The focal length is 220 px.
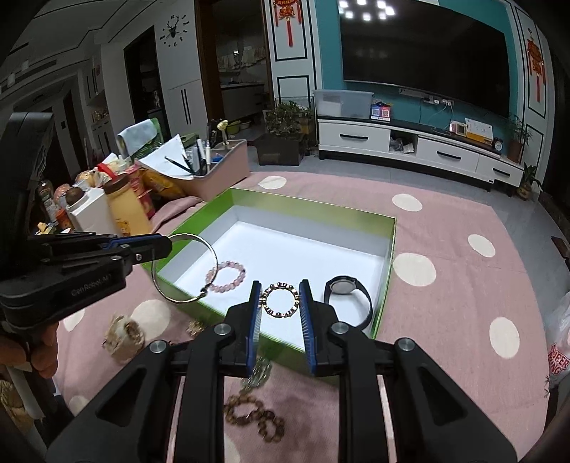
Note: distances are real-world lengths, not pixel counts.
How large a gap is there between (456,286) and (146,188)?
0.65 meters

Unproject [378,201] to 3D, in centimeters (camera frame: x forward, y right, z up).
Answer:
(43.2, 20.4, 6.3)

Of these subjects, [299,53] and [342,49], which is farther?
[299,53]

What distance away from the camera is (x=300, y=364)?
16.6 centimetres

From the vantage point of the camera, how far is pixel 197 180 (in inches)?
18.06

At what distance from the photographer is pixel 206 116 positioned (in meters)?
2.35

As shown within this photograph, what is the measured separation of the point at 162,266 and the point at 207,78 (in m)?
2.69

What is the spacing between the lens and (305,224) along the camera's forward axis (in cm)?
34.1

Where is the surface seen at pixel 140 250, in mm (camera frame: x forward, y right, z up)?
(135, -103, -14)

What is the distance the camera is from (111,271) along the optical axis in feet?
0.30

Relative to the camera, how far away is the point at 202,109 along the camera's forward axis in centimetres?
229.6

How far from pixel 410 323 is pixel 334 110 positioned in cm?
175.0

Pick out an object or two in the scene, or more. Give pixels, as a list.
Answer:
- gold beaded bracelet (279, 299)

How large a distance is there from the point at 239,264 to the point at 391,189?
383 mm

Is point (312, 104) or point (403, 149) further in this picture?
point (312, 104)

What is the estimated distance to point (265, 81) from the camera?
130.06 inches

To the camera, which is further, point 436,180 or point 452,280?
point 436,180

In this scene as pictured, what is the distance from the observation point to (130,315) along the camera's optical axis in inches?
9.88
